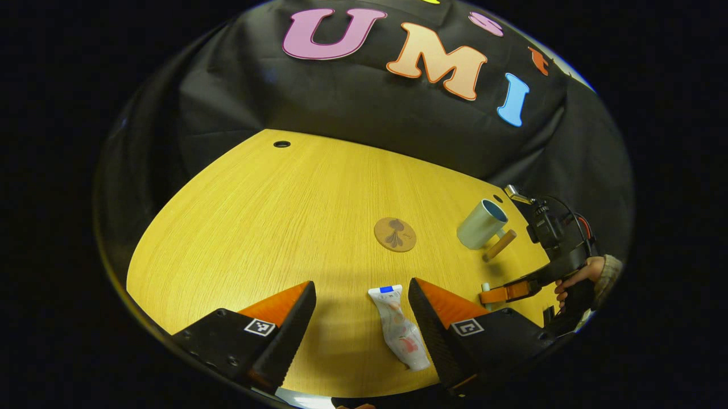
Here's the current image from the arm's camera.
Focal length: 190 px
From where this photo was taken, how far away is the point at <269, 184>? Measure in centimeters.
32.2

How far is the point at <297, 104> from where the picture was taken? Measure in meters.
0.474

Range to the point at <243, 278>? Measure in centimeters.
17.6

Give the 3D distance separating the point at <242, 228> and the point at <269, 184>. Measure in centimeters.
12.9

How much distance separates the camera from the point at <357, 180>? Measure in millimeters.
413

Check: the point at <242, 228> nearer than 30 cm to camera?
yes

